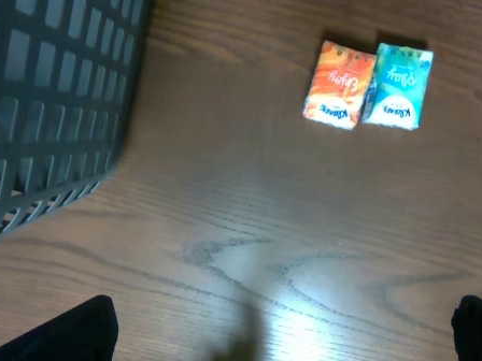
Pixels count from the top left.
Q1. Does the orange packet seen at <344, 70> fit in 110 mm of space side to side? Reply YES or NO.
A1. YES

